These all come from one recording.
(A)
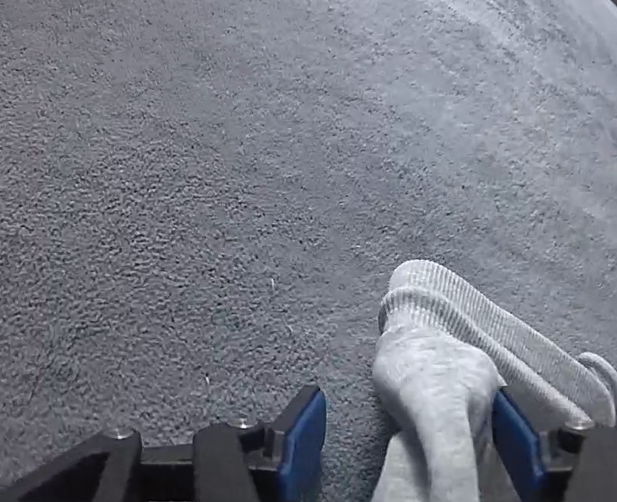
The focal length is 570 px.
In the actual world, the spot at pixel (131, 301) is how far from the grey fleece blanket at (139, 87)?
0.083 m

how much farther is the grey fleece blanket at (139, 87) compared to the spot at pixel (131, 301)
0.036 m

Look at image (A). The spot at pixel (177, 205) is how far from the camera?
0.185 m

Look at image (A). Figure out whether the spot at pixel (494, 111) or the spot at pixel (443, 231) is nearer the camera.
The spot at pixel (443, 231)

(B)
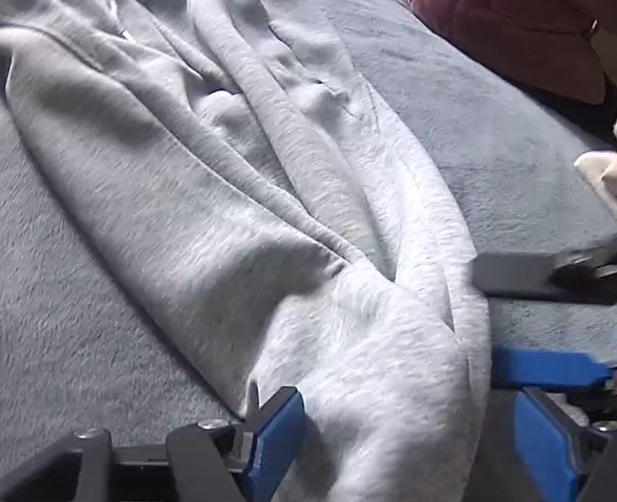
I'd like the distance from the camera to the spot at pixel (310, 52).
0.519 m

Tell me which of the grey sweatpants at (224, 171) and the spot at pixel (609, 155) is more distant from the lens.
The spot at pixel (609, 155)

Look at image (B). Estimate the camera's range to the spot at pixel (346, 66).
0.514 m

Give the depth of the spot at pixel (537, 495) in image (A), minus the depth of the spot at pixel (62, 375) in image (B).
-0.121 m

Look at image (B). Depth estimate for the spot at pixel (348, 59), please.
0.521 m

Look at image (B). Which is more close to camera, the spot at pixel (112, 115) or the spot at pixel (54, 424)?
The spot at pixel (54, 424)

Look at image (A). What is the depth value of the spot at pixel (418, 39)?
0.314 m

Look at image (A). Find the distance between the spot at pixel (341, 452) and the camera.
0.173 m

